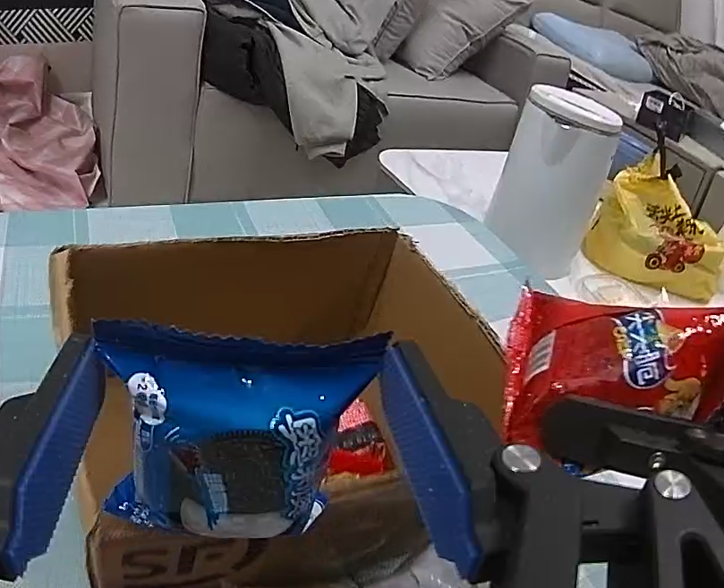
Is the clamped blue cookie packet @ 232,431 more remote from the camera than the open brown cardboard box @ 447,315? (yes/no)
No.
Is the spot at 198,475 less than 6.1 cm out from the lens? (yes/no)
No.
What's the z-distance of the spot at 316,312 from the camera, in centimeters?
Approximately 41.9 cm.
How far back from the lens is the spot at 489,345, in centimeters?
The camera is 33.4 cm from the spot at 489,345.
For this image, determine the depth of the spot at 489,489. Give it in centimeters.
I'd estimate 8.1 cm.
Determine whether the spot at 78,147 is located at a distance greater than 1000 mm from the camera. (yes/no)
Yes.
